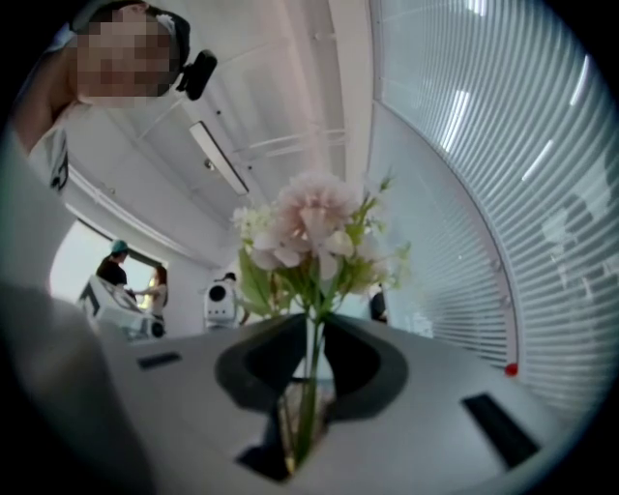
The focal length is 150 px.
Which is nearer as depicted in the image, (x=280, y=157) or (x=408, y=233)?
(x=408, y=233)

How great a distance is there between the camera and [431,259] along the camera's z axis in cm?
54.2

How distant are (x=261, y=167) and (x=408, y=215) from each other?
252.3cm

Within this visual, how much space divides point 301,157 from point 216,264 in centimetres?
271.2

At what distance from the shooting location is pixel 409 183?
2.112ft

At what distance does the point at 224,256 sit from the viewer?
119.87 inches

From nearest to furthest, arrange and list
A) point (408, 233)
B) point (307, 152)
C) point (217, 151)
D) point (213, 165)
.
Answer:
point (408, 233) < point (217, 151) < point (213, 165) < point (307, 152)

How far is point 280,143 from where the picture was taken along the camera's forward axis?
1942 millimetres

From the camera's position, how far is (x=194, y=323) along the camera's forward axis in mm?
2213

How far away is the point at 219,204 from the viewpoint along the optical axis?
9.750 feet

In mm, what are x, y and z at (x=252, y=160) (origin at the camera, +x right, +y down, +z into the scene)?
(-913, -1325, 2033)

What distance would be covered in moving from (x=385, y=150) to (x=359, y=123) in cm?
62.0

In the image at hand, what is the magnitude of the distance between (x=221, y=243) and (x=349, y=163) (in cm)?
328.9

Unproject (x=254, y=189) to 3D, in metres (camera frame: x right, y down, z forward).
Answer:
(-1.089, -1.072, 2.644)

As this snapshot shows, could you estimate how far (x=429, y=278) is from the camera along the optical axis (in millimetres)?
560

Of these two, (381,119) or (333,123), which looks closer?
(381,119)

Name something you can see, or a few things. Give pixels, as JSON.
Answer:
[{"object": "flowers", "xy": [314, 224]}, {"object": "green stems", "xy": [308, 405]}]

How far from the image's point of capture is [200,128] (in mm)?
1123
